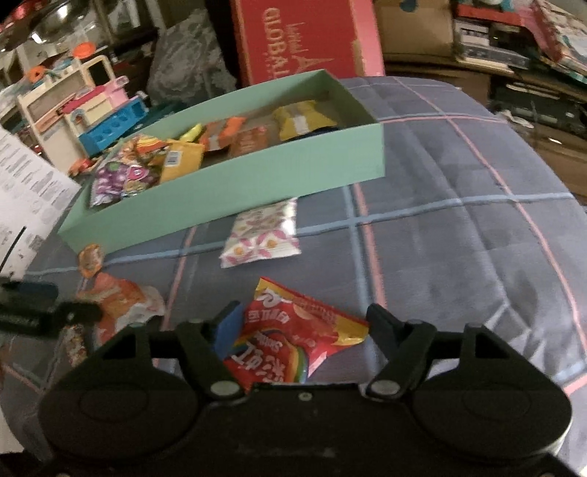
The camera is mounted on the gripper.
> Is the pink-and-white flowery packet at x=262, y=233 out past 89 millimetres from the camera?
Yes
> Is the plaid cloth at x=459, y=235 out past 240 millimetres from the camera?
No
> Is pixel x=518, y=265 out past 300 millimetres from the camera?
No
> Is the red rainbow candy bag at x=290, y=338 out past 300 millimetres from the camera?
No
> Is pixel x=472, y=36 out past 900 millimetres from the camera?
No
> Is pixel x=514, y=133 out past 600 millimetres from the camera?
No
